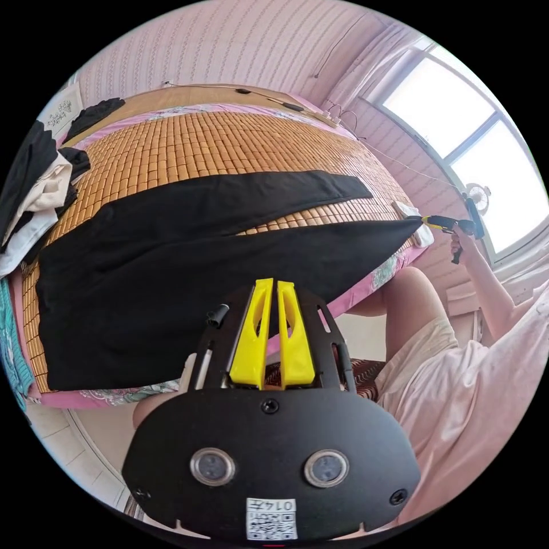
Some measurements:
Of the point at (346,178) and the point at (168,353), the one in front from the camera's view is the point at (168,353).
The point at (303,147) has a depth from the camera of 17 inches.
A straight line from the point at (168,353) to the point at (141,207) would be 10 inches long.
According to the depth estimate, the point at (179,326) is 7 inches from the camera.
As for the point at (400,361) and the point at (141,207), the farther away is the point at (400,361).
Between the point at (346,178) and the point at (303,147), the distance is 7 inches.
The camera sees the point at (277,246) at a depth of 11 inches.
